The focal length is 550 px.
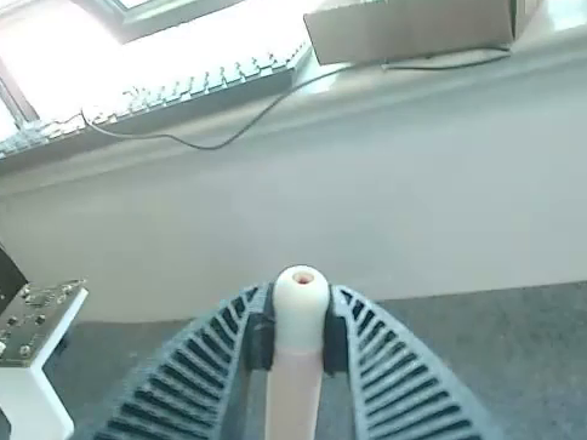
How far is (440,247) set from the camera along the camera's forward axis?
0.576 m

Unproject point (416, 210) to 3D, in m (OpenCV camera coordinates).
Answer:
(0.126, -0.010, 0.554)

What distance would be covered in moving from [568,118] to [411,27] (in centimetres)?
15.5

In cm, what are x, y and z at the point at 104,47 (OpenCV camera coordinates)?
(-33.9, -31.1, 100.2)

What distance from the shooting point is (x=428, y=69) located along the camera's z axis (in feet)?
1.412

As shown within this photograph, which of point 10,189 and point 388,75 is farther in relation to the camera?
point 10,189

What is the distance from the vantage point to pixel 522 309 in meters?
0.550

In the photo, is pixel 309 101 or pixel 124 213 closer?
pixel 309 101

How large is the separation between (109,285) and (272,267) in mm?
249

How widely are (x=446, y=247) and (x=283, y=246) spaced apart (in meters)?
0.188

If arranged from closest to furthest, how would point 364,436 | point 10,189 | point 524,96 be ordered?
point 364,436
point 524,96
point 10,189

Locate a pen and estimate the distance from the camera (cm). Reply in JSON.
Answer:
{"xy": [295, 352], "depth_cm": 12.7}

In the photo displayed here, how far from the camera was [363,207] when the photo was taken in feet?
1.878

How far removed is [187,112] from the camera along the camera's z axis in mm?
522

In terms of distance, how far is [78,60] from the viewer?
3.384 feet

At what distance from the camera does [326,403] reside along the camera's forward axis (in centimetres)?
55.2

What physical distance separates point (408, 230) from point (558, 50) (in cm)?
24.2

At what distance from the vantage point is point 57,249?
2.465 ft
